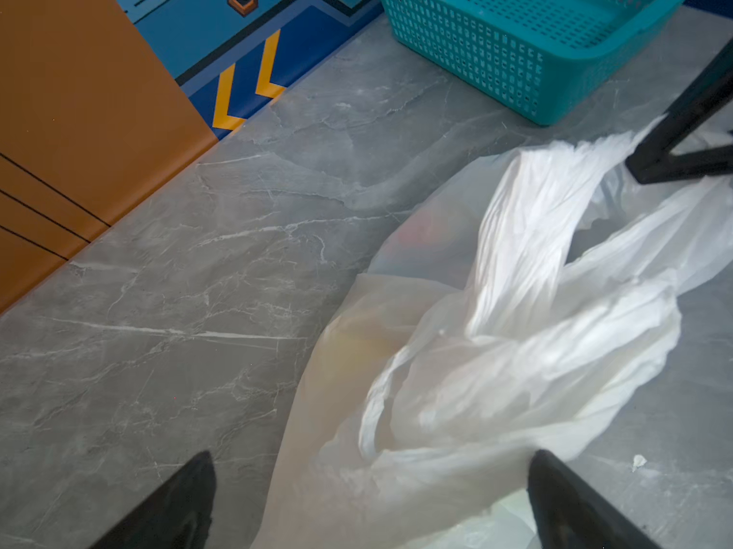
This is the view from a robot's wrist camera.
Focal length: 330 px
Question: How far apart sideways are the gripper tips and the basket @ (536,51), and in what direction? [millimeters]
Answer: Right: 147 millimeters.

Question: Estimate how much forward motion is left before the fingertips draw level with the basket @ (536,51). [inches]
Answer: 11.5 inches.

